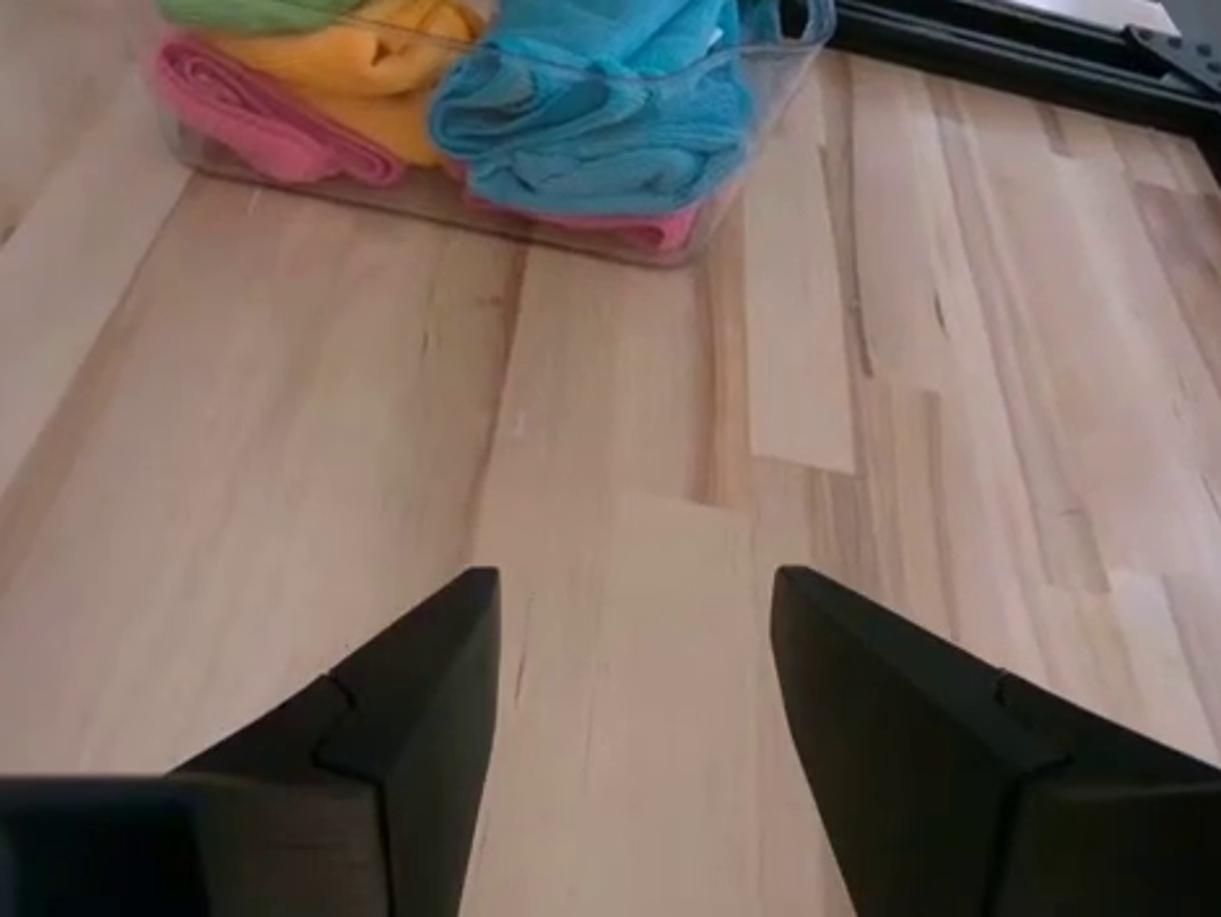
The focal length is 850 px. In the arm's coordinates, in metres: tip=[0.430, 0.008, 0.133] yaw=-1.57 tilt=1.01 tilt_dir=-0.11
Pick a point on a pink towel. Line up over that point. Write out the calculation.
Pink towel: at (222, 97)
Where the gripper would land: (508, 843)
Gap right in the image ≈ -0.124 m
Gap up in the image ≈ 0.240 m
Image right, in the arm's axes = (cos(yaw), sin(yaw)) = (cos(-1.57), sin(-1.57)) = (0.001, -1.000)
Image up, in the arm's axes = (-sin(yaw), cos(yaw)) = (1.000, 0.001)
Move = gap right × image right + gap up × image up = -0.124 × (0.001, -1.000) + 0.240 × (1.000, 0.001) = (0.240, 0.124) m
New position = tip + move = (0.430, 0.008) + (0.240, 0.124) = (0.670, 0.132) m
Distance to move = √(0.240² + 0.124²) = 0.270 m
Lined up already (within 0.02 m)? 0.270 ≥ 0.02, so no
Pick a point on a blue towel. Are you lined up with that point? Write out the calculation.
Blue towel: at (591, 115)
Where the gripper would land: (508, 843)
Gap right in the image ≈ 0.009 m
Gap up in the image ≈ 0.224 m
Image right, in the arm's axes = (cos(yaw), sin(yaw)) = (cos(-1.57), sin(-1.57)) = (0.001, -1.000)
Image up, in the arm's axes = (-sin(yaw), cos(yaw)) = (1.000, 0.001)
Move = gap right × image right + gap up × image up = 0.009 × (0.001, -1.000) + 0.224 × (1.000, 0.001) = (0.224, -0.009) m
New position = tip + move = (0.430, 0.008) + (0.224, -0.009) = (0.654, -0.001) m
Distance to move = √(0.224² + (-0.009)²) = 0.224 m
Lined up (within 0.02 m)? 0.224 ≥ 0.02, so no
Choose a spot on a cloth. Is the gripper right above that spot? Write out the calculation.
Cloth: at (359, 71)
Where the gripper would land: (508, 843)
Gap right in the image ≈ -0.074 m
Gap up in the image ≈ 0.240 m
Image right, in the arm's axes = (cos(yaw), sin(yaw)) = (cos(-1.57), sin(-1.57)) = (0.001, -1.000)
Image up, in the arm's axes = (-sin(yaw), cos(yaw)) = (1.000, 0.001)
Move = gap right × image right + gap up × image up = -0.074 × (0.001, -1.000) + 0.240 × (1.000, 0.001) = (0.240, 0.074) m
New position = tip + move = (0.430, 0.008) + (0.240, 0.074) = (0.670, 0.082) m
Distance to move = √(0.240² + 0.074²) = 0.251 m
Lined up (within 0.02 m)? 0.251 ≥ 0.02, so no
